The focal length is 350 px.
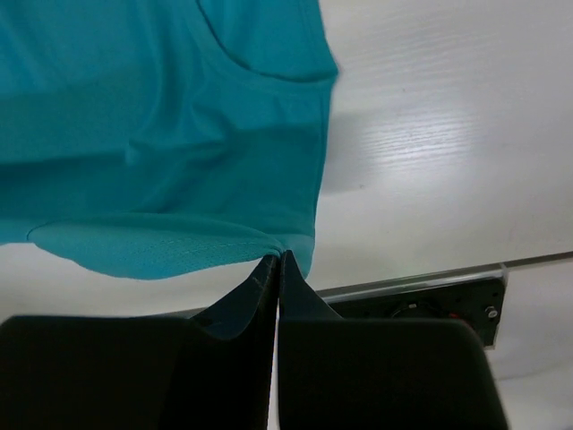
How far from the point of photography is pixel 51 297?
15.27 inches

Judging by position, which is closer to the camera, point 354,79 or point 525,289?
point 354,79

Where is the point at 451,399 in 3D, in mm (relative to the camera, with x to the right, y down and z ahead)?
(13, 15, 27)

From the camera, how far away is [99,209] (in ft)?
1.023

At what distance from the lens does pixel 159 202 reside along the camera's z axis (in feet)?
1.017

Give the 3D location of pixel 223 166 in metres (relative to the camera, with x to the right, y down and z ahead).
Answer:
(-0.057, -0.038, 0.303)

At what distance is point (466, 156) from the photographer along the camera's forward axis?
30.5cm

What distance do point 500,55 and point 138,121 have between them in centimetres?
29.2

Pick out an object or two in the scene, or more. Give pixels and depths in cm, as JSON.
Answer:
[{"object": "cloth", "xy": [161, 152], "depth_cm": 29.6}]

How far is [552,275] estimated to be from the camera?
0.381 meters

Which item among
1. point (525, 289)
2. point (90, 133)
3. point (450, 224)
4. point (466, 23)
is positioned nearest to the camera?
point (466, 23)

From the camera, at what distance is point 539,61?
263 millimetres

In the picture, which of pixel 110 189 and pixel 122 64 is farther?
pixel 110 189

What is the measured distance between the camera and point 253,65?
26.3 centimetres

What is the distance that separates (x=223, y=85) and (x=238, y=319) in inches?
9.20

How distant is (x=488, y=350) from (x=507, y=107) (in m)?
0.331

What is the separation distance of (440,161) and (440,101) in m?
0.054

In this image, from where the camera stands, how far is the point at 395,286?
1.245 feet
